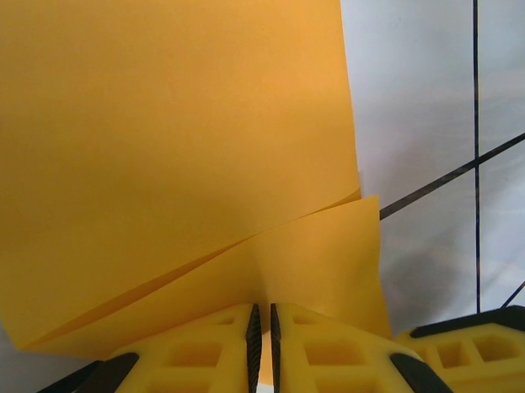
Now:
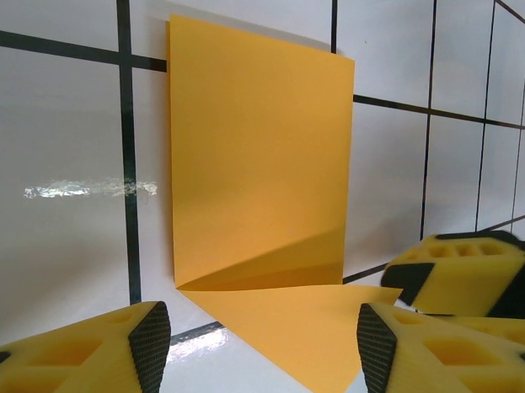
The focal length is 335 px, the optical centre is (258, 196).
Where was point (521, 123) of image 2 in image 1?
out of view
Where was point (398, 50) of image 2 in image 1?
out of view
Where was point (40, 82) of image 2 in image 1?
out of view
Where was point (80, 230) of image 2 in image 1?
out of view
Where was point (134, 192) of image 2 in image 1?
out of view
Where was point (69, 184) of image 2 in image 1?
out of view
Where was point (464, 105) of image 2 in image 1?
out of view
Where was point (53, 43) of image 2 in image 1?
out of view
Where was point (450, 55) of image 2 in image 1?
out of view
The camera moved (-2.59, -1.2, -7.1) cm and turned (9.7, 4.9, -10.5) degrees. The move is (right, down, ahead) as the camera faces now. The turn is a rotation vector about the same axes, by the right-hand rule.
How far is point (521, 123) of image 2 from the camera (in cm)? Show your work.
Match in image 1: out of view, so can't triangulate
Depth ≈ 34.6 cm
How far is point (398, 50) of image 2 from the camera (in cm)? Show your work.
Match in image 1: out of view, so can't triangulate
Depth ≈ 19.7 cm
